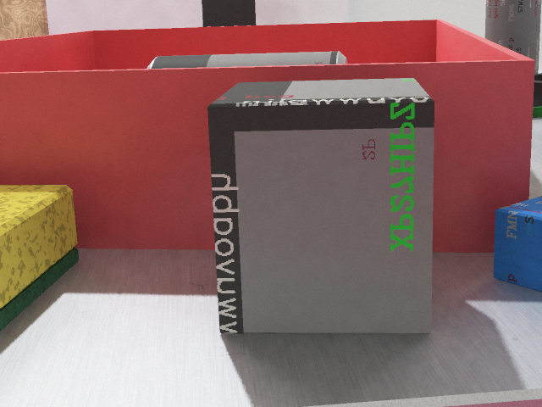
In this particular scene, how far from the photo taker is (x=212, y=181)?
23.7 centimetres

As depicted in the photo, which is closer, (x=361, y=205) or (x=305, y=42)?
(x=361, y=205)

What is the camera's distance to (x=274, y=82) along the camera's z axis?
0.942ft

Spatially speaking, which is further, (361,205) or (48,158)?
(48,158)

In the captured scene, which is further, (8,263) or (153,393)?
(8,263)

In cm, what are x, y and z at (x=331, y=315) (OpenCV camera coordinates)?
(1.8, 3.4, 24.4)

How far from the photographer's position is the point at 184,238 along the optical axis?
0.336m

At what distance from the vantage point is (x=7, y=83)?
33.1 cm

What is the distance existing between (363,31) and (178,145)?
598 millimetres

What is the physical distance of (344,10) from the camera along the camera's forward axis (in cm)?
601.9

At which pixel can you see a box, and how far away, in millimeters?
[323,207], 236 millimeters

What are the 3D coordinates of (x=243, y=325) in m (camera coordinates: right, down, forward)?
(-0.008, 0.037, 0.247)

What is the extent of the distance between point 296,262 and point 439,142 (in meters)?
0.100

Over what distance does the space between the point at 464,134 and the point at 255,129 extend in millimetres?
110

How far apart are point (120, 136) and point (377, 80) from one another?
110mm

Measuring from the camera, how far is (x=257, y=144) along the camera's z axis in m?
0.233

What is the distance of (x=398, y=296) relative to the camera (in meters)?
0.240

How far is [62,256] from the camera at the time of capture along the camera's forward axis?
0.309m
